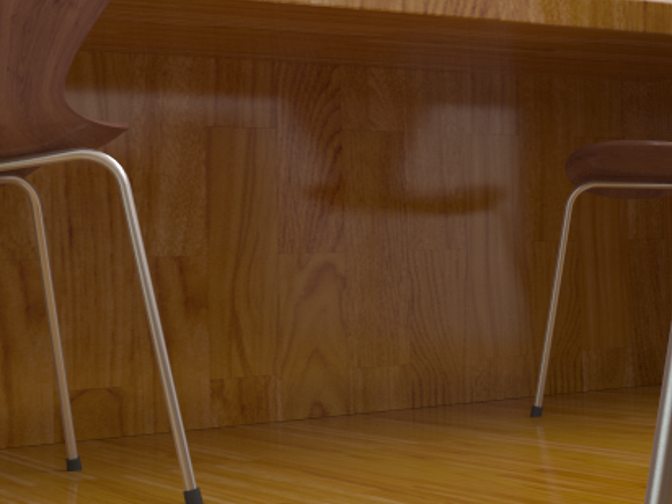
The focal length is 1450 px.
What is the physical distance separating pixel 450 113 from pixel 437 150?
0.07 meters

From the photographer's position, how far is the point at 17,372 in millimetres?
2077

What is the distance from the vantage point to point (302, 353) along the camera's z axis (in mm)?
2285

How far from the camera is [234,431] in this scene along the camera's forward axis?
2.15 meters

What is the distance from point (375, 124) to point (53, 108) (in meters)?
0.97

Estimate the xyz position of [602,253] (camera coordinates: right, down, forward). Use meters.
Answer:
(0.48, 0.00, 2.57)

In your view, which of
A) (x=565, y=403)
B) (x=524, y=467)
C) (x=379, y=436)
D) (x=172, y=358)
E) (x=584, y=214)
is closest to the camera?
(x=524, y=467)

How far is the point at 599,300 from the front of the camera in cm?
257

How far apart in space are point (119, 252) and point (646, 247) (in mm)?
1002

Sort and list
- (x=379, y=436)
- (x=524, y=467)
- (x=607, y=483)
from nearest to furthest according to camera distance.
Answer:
1. (x=607, y=483)
2. (x=524, y=467)
3. (x=379, y=436)

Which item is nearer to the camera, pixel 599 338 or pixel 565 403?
pixel 565 403

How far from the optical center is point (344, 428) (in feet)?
6.99

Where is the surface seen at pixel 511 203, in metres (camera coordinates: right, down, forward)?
(0.30, -0.08, 2.48)

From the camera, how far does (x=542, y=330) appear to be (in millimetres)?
2506

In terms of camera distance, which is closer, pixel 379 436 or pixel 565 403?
pixel 379 436

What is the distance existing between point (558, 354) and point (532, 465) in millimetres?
898

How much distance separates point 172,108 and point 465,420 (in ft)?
2.10

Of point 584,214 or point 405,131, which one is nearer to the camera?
point 405,131

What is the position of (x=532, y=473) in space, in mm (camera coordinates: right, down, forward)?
(214, 241, 1575)

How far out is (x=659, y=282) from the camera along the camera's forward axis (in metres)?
2.64

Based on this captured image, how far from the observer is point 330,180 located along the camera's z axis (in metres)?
2.32

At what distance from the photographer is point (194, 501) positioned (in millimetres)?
1471

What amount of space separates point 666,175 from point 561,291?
467mm
